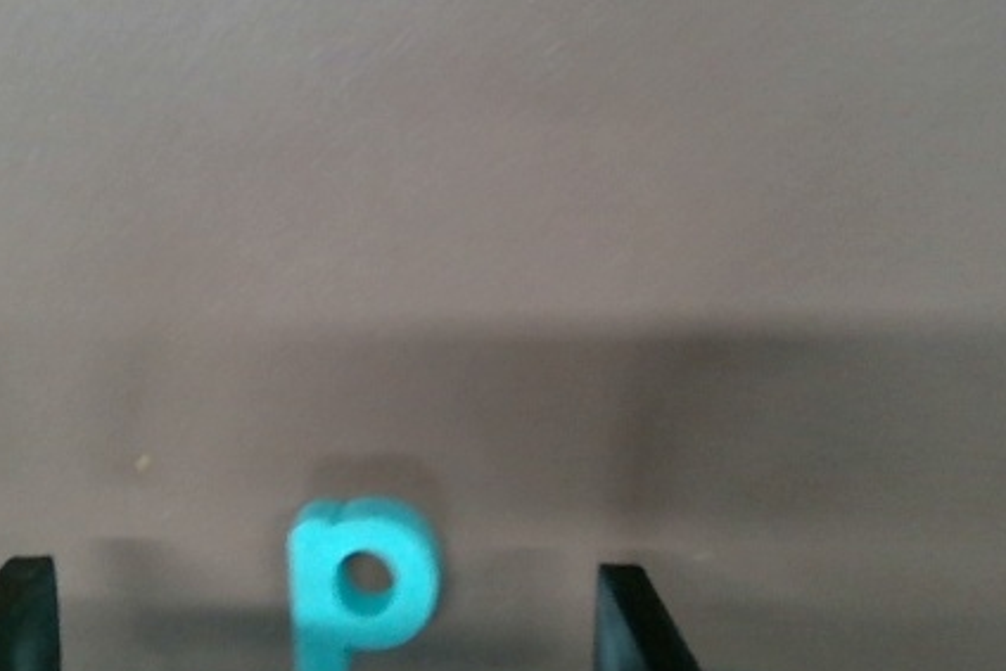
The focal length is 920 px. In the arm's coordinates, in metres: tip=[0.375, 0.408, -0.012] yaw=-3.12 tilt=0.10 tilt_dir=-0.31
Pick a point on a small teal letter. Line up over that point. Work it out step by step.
Small teal letter: at (338, 615)
Where the gripper would land: (334, 584)
Offset right in the picture ≈ 0.002 m
Offset up in the picture ≈ -0.001 m
Picture right, in the arm's axes = (cos(yaw), sin(yaw)) = (cos(-3.12), sin(-3.12)) = (-1.000, -0.022)
Picture up, in the arm's axes = (-sin(yaw), cos(yaw)) = (0.022, -1.000)
Move = offset right × picture right + offset up × picture up = 0.002 × (-1.000, -0.022) + (-0.001) × (0.022, -1.000) = (-0.002, 0.001) m
Target = tip + move = (0.375, 0.408) + (-0.002, 0.001) = (0.373, 0.409) m
Length of the move = √((-0.002)² + 0.001²) = 0.002 m
Already lined up (within 0.02 m)? 0.002 < 0.02, so yes
